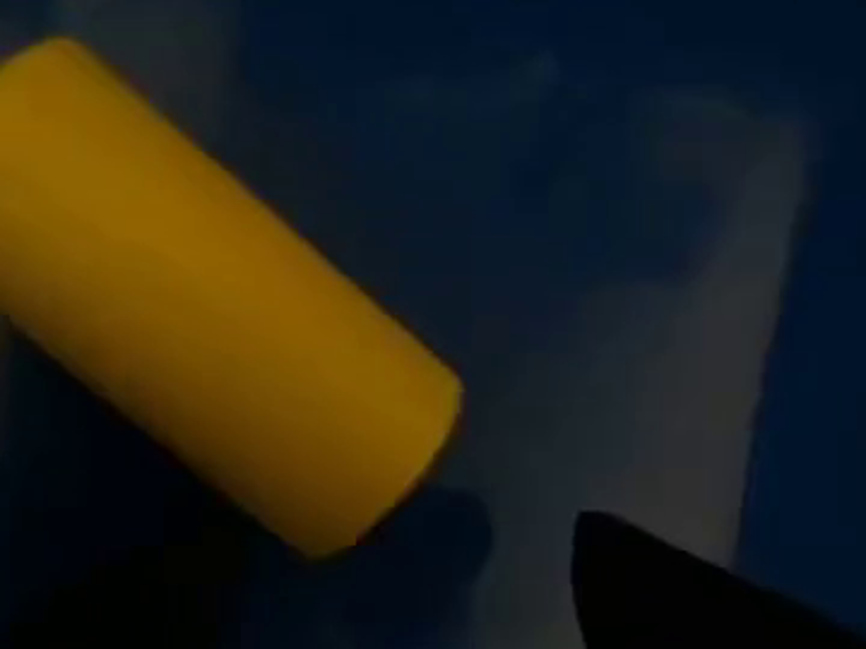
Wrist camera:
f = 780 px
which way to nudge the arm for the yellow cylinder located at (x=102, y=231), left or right left
